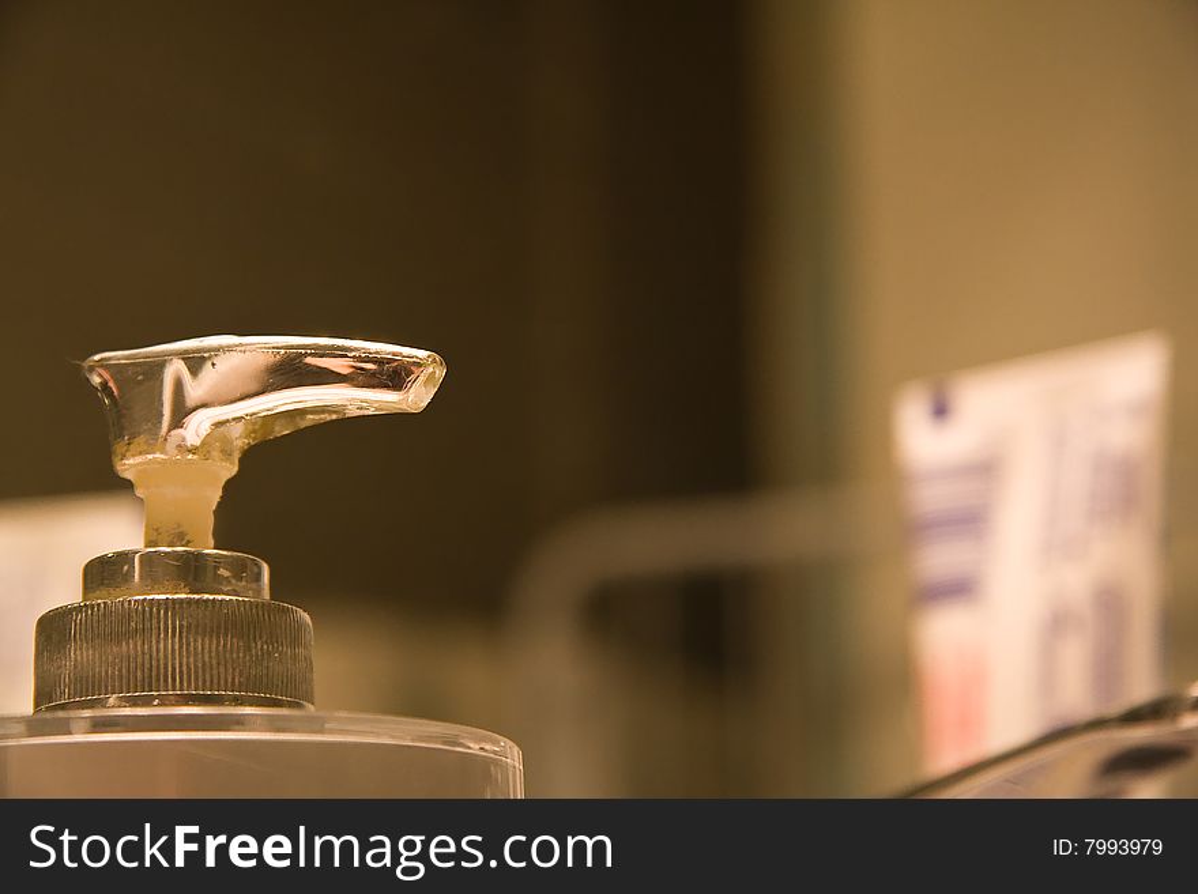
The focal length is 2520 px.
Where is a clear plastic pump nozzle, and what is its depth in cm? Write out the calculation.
Location: (237, 411)
Opposite edges: (112, 449), (439, 357)
Size in pixels = √((439 − 112)² + (449 − 357)²) = 340 px
True size ≈ 3.7 cm
Distance from the camera = focal length × true size ÷ size in pixels = 2520 × 3.7 ÷ 340 = 27.4 cm
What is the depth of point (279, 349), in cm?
27.2
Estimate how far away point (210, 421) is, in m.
0.275
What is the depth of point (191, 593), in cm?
27.0
